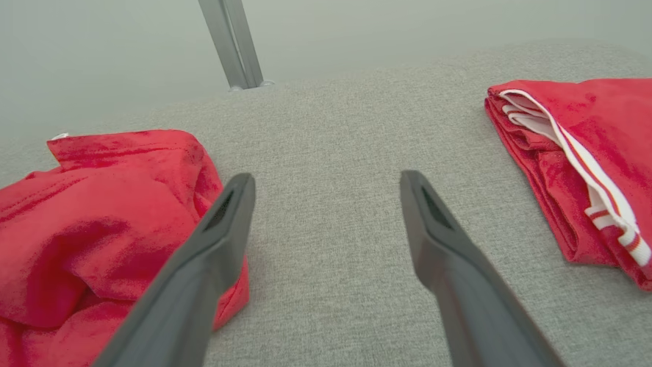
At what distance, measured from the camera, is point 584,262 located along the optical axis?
0.680 feet

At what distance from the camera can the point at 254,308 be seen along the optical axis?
0.708 ft

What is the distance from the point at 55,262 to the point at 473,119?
318 millimetres

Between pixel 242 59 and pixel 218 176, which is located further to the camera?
pixel 242 59

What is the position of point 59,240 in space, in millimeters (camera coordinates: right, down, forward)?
(-138, 30, 183)

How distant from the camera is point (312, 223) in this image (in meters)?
0.25

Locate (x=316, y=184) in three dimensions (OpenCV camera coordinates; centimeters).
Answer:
(-0.8, 0.1, 28.1)

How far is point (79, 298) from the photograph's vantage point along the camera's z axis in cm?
21.3

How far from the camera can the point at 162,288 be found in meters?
0.07

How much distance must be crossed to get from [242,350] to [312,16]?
0.62 m

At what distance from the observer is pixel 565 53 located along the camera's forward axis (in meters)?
0.41

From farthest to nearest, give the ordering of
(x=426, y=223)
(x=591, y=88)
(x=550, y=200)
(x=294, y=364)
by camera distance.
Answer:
1. (x=591, y=88)
2. (x=550, y=200)
3. (x=294, y=364)
4. (x=426, y=223)

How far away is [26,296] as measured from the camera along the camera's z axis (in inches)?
7.19

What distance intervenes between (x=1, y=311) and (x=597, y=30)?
95.7cm

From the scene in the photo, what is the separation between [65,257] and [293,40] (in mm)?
603

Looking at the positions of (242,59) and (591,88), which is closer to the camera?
(591,88)

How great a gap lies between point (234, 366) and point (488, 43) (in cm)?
73.9

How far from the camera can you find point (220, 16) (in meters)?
0.66

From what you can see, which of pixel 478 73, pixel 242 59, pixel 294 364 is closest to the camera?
pixel 294 364

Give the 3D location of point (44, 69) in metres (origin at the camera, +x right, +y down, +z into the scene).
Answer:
(-0.588, -0.236, 0.708)

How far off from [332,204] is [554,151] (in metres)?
0.16

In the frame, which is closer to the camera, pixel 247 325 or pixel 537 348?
pixel 537 348

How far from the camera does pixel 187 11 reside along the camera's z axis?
64.8 centimetres
